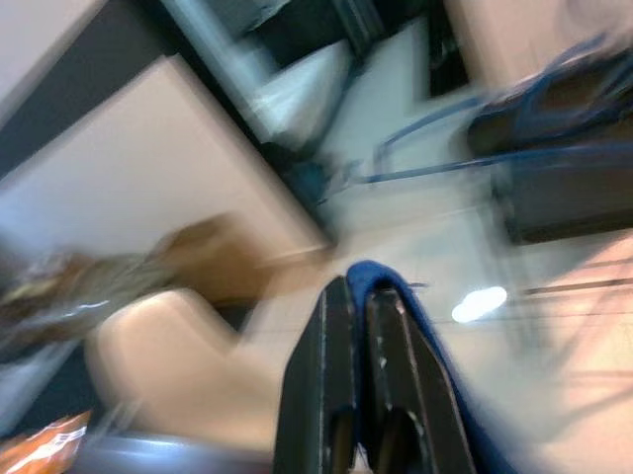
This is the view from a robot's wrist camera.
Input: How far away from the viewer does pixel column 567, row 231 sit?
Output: 0.849 m.
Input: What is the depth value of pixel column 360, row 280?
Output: 0.100 m.
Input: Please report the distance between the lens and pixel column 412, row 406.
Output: 0.067 m.
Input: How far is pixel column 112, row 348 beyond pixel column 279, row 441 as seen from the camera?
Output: 0.679 m.
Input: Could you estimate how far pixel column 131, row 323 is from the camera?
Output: 0.717 m.
